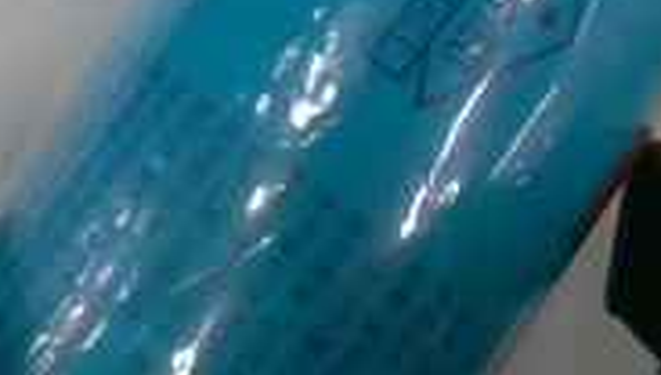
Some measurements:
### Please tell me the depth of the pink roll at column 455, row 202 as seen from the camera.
I don't see the pink roll anywhere in the frame.

### what's the real distance the roll at column 287, row 138 to the point at column 135, row 41
17mm

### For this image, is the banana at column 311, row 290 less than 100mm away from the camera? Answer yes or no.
I can't find the banana in this picture.

